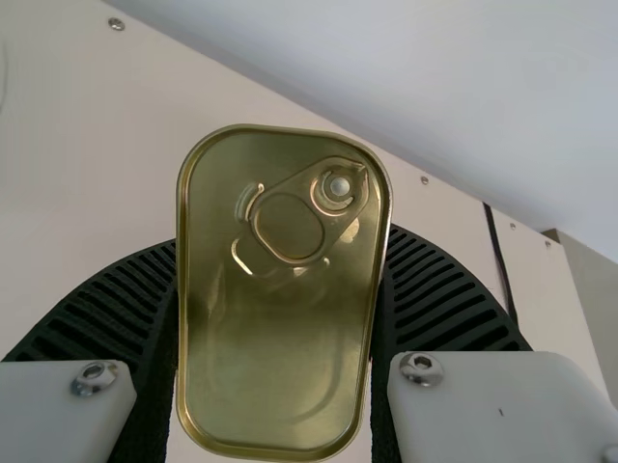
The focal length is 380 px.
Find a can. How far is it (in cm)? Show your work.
Pixel: (284, 217)
Endpoints: (177, 285), (373, 302)
Apparent size = √((373 − 177)² + (302 − 285)²) = 197 px
Actual size ≈ 5.2 cm
Depth = focal length × actual size ÷ apparent size = 380 × 5.2 ÷ 197 = 10.0 cm
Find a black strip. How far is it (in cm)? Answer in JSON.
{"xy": [507, 288], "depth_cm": 60.9}
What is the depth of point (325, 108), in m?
0.524
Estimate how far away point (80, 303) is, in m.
0.089
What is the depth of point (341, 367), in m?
0.103
